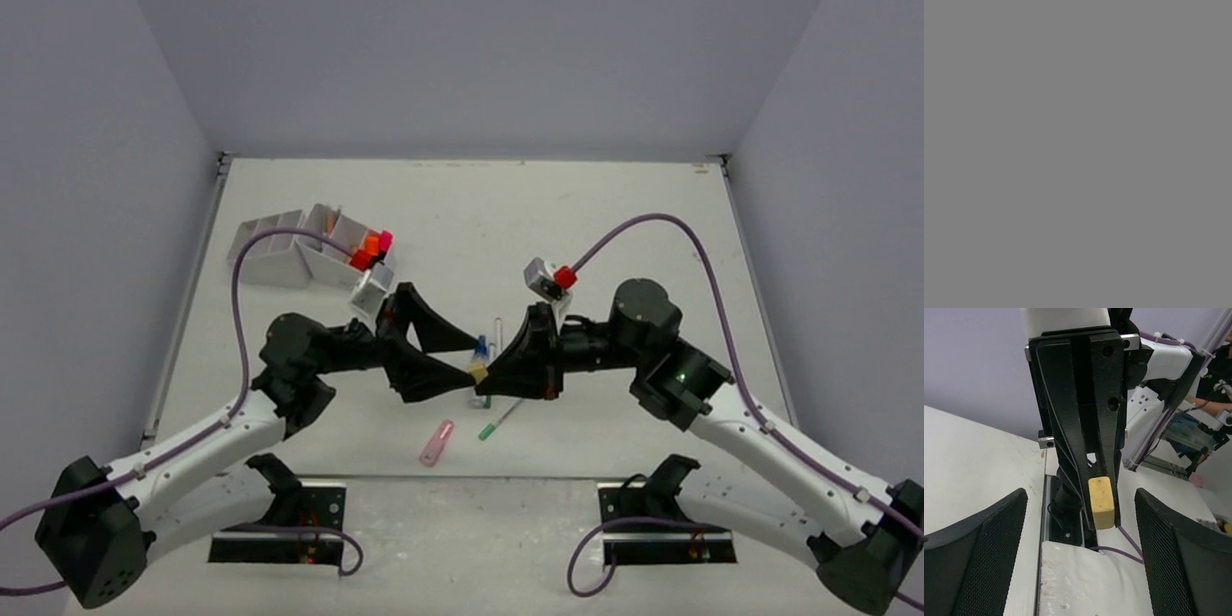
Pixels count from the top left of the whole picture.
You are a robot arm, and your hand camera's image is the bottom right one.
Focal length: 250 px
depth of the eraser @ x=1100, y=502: 15.2 centimeters
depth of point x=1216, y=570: 6.2 centimeters
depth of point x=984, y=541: 9.6 centimeters
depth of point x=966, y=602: 8.3 centimeters
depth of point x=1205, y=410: 73.4 centimeters
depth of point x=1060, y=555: 47.3 centimeters
